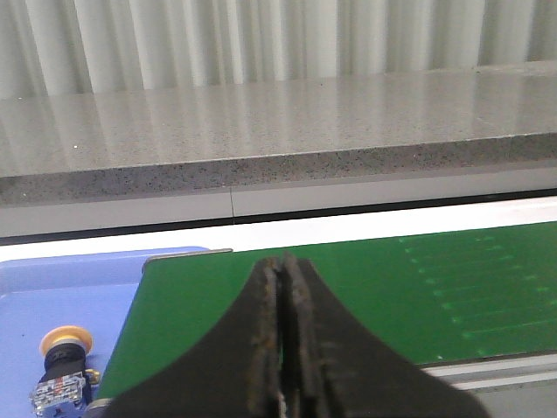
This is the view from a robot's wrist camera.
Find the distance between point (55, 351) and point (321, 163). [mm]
approximately 345 millimetres

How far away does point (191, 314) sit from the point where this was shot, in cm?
approximately 31.0 centimetres

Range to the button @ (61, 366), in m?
approximately 0.321 metres

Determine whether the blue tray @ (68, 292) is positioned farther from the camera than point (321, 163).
no

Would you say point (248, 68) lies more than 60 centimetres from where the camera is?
yes

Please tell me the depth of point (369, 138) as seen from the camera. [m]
approximately 0.568 metres

